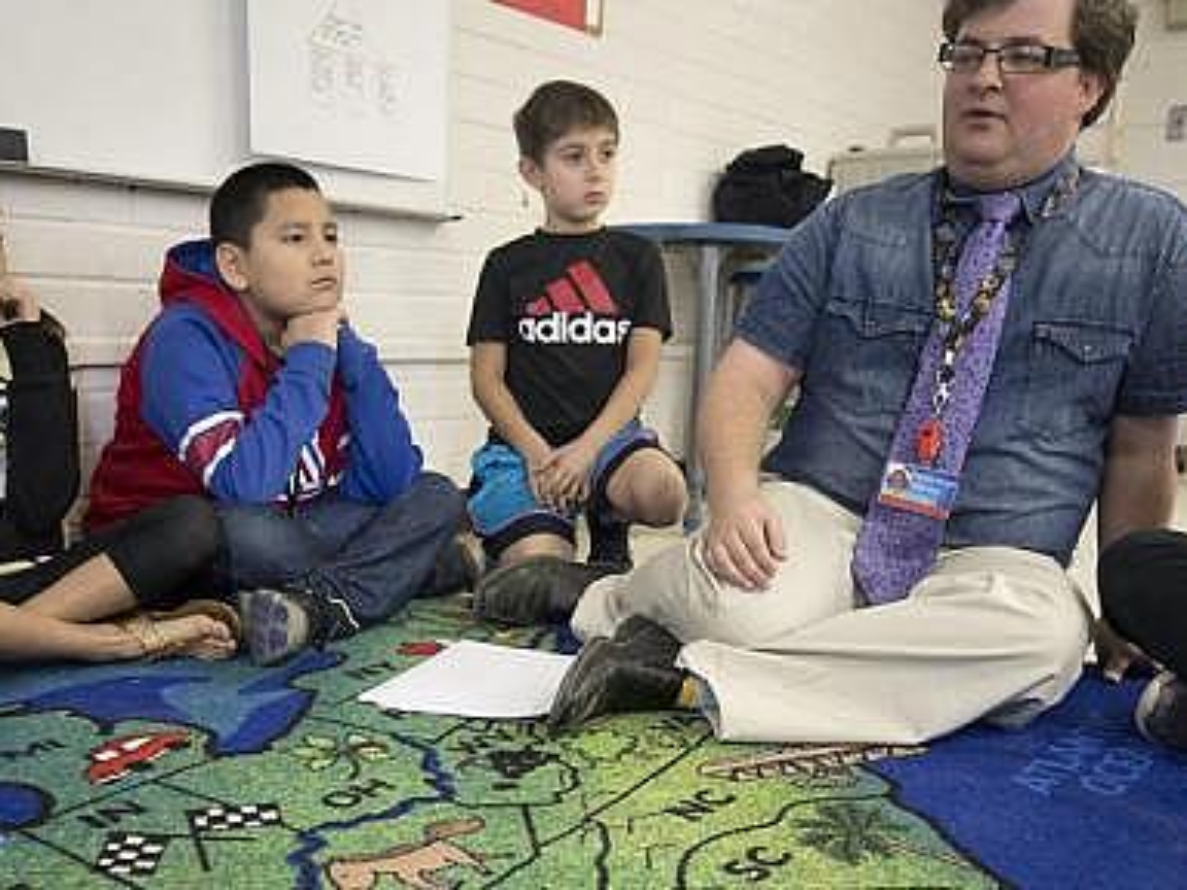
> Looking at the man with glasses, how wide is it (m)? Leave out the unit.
0.46
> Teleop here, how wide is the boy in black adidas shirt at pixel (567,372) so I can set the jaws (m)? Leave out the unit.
0.28
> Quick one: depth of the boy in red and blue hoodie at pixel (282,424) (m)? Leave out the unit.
1.43
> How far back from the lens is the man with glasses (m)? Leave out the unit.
1.21
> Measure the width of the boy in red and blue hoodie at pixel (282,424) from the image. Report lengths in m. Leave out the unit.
0.41
